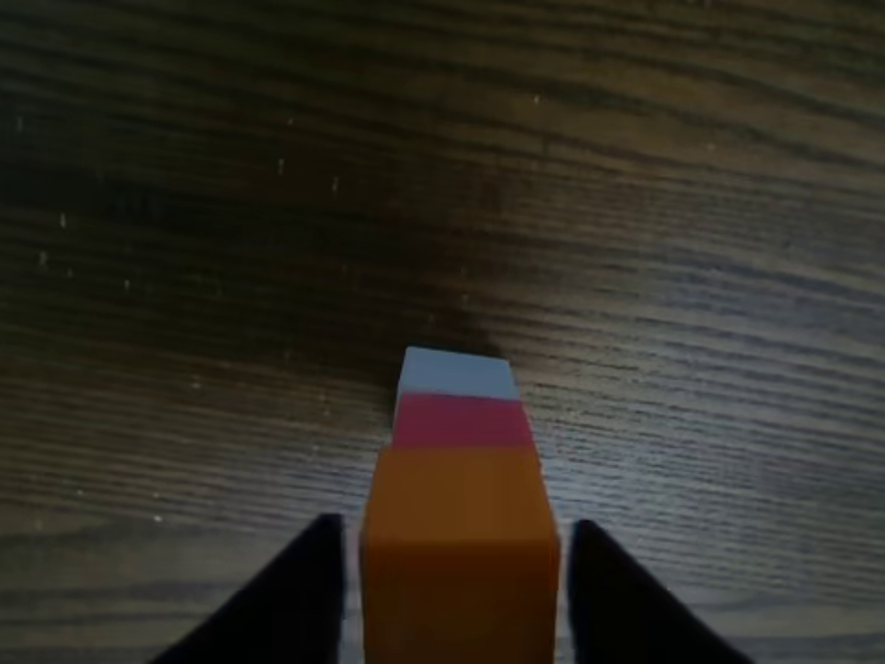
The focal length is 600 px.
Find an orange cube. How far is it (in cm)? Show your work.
Position in the image: (458, 546)
Edge pixels: (360, 556), (557, 556)
Apparent size = 557 - 360 = 197 px
Real size ≈ 2.5 cm
Depth = focal length · real size / apparent size = 600 · 2.5 / 197 = 7.6 cm
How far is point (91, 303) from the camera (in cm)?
14.6
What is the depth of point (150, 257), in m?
0.14
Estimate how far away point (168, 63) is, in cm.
13.3
